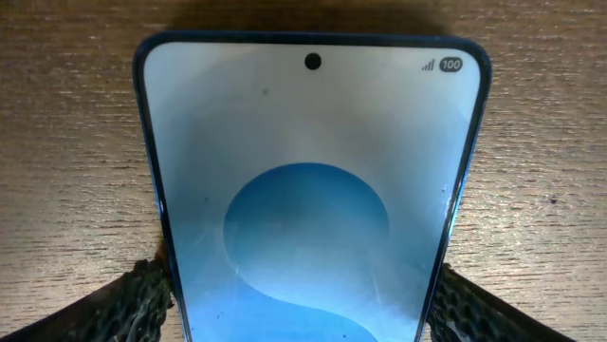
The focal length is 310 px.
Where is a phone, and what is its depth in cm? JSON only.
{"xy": [310, 127], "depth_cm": 6.7}
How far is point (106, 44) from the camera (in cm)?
7.1
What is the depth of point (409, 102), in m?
0.07
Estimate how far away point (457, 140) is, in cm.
6.9
